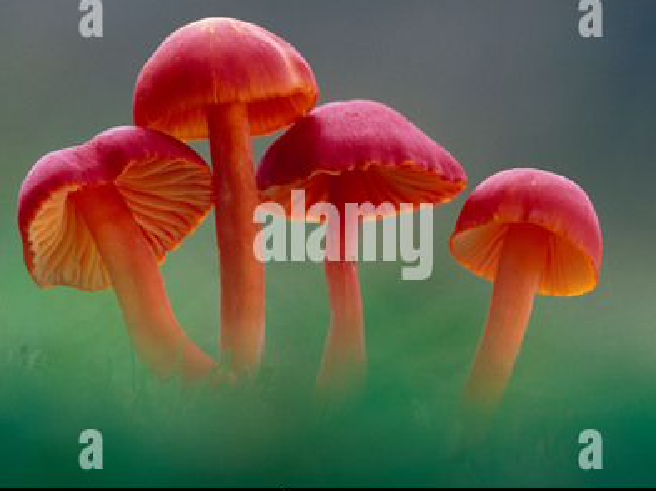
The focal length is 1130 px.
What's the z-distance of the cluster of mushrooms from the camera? 158 millimetres
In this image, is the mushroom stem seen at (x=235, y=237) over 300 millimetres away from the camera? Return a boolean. false
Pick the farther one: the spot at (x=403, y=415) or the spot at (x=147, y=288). the spot at (x=147, y=288)
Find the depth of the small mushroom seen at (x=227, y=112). 163 millimetres
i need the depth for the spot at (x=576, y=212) 155 millimetres
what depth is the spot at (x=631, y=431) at 153 millimetres
